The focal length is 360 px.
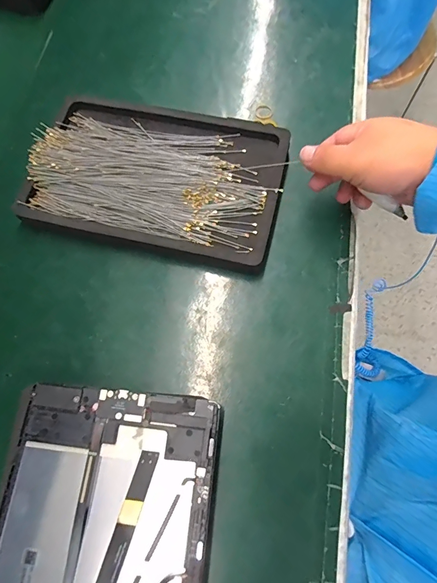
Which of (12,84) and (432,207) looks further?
(12,84)

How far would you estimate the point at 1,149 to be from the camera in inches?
15.78

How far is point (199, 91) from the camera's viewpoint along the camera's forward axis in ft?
1.36

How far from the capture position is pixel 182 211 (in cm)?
34.1

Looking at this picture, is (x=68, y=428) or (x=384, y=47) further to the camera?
(x=384, y=47)

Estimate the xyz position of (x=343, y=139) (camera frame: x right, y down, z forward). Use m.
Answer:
(0.102, -0.124, 0.293)

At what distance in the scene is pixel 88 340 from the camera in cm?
32.4

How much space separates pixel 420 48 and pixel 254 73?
0.68 metres

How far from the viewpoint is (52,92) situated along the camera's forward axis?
1.403 feet

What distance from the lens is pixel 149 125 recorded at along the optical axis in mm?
381

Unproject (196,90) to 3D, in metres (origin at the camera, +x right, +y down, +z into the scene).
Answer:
(-0.026, -0.232, 0.415)

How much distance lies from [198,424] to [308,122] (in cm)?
33.0

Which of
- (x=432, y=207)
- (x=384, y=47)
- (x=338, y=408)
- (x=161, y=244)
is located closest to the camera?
(x=432, y=207)

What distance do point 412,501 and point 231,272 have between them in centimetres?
22.6

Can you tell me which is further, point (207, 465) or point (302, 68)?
point (302, 68)

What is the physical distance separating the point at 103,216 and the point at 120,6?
0.32 metres

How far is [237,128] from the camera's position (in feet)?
1.22

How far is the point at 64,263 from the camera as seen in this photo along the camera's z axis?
0.35 meters

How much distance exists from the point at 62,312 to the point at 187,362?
5.02 inches

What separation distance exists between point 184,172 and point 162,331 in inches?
6.19

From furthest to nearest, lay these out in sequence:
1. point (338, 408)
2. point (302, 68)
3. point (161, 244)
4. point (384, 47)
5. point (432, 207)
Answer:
point (384, 47) → point (302, 68) → point (161, 244) → point (338, 408) → point (432, 207)

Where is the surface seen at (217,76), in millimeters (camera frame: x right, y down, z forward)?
(-1, -252, 421)

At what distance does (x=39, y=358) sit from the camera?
0.32 meters
